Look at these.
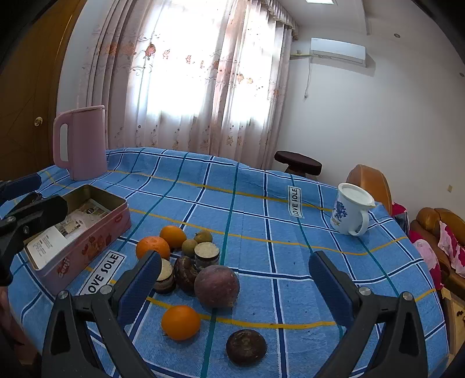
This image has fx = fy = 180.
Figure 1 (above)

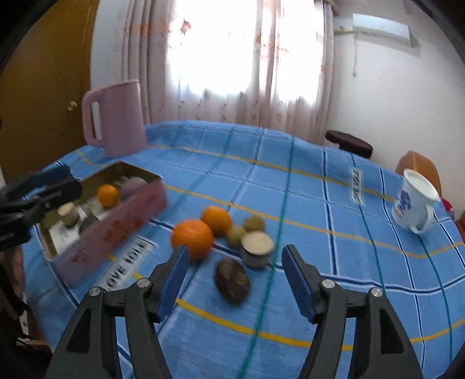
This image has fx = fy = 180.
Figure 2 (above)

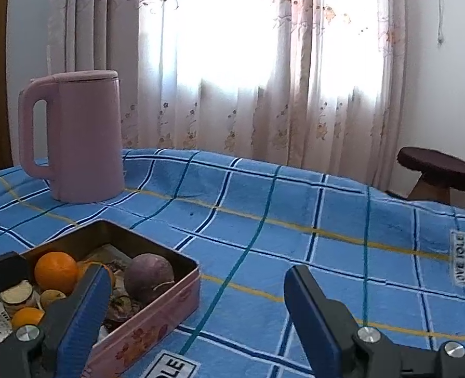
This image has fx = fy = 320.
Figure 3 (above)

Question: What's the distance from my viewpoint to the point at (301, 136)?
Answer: Approximately 1631 mm.

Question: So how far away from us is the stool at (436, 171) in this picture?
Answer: Approximately 1680 mm.

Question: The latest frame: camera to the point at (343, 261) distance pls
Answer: About 384 mm from the camera.

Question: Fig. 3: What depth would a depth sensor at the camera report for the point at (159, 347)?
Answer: Roughly 241 mm.

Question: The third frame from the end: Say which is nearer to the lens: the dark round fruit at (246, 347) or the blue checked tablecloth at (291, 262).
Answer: The dark round fruit is the nearer one.

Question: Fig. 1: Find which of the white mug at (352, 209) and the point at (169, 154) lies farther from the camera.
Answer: the point at (169, 154)

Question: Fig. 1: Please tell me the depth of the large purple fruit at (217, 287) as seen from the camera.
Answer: I'd estimate 160 mm.

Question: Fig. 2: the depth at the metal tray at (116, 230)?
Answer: Close to 181 mm.

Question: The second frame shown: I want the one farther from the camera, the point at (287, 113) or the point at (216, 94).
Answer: The point at (287, 113) is the farther one.

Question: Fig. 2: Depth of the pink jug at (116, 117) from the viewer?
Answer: Looks like 360 mm.

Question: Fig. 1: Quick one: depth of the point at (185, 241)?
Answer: I'd estimate 244 mm.

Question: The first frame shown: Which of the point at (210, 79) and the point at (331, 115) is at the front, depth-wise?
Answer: The point at (210, 79) is closest.

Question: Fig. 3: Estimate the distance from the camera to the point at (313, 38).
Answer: I'd estimate 1487 mm.

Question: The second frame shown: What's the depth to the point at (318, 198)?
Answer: It's 293 mm away.

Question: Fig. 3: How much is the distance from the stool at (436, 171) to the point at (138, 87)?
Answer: roughly 1739 mm

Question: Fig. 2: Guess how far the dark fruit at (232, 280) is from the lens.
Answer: The dark fruit at (232, 280) sits about 141 mm away.

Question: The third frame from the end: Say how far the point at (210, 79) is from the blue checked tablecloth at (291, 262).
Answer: Looks like 1467 mm.

